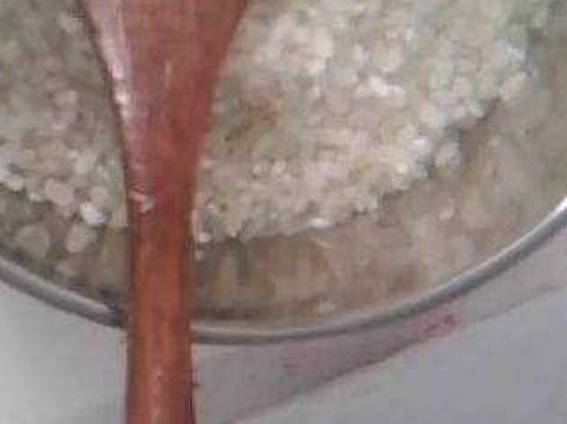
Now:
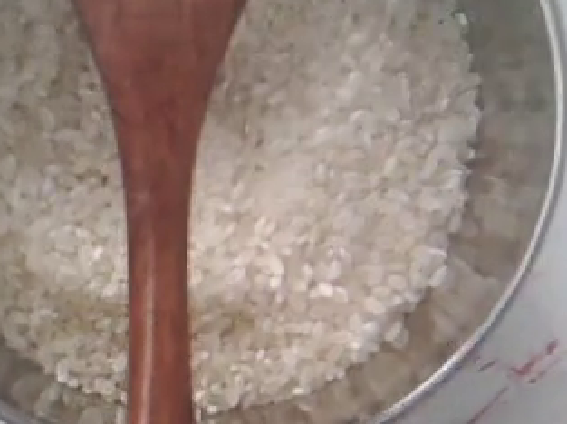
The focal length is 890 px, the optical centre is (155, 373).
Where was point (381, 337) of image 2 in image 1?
[431, 160]
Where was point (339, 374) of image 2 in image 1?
[371, 204]
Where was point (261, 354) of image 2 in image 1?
[280, 167]
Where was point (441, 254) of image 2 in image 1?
[518, 56]
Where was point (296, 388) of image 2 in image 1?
[315, 218]
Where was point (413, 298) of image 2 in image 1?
[478, 111]
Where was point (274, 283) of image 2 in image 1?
[314, 69]
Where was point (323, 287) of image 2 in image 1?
[375, 81]
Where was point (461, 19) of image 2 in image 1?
out of view
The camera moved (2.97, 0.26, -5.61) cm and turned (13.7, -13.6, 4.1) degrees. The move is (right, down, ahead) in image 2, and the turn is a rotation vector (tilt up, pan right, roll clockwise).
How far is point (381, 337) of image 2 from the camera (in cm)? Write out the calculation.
Same point in image 1: (431, 160)
Lens distortion: small
Corrected for the turn = (431, 160) rotated by (-13.7, 13.6, -4.1) degrees = (663, 338)
Disparity in x = 663 - 381 = 282 px
Pixels from centre = 663 - 155 = 508 px
Depth = (focal length * move right - pixels from centre * move ahead) / disparity = (890 * 2.97 - 508 * (-5.61)) / 282 = (2643.3 - (-2849.88)) / 282 = 5493.18 / 282 = 19.5 cm
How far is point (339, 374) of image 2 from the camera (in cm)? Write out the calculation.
Same point in image 1: (371, 204)
Lens distortion: small
Corrected for the turn = (371, 204) rotated by (-13.7, 13.6, -4.1) degrees = (601, 390)
Disparity in x = 601 - 339 = 262 px
Pixels from centre = 601 - 155 = 446 px
Depth = (focal length * move right - pixels from centre * move ahead) / disparity = (890 * 2.97 - 446 * (-5.61)) / 262 = (2643.3 - (-2502.06)) / 262 = 5145.36 / 262 = 19.6 cm
